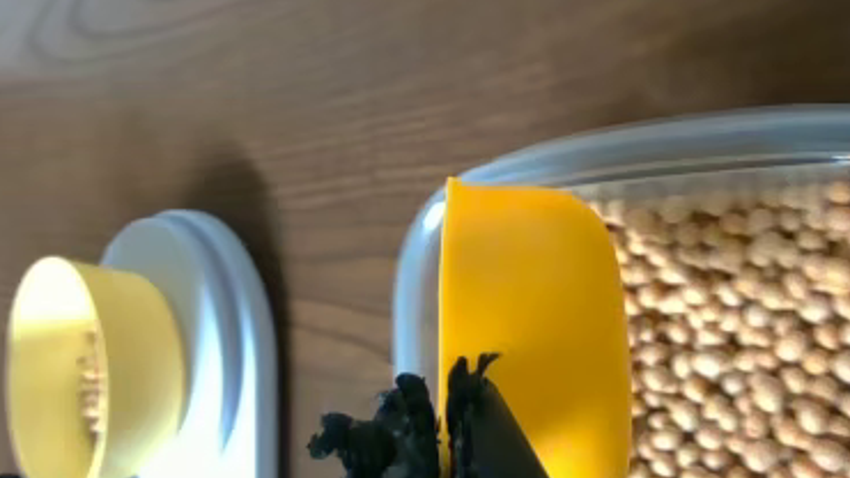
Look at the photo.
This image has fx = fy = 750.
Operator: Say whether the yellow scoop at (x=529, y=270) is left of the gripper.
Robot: No.
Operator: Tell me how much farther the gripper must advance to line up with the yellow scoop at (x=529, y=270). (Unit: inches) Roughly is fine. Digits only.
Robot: 1
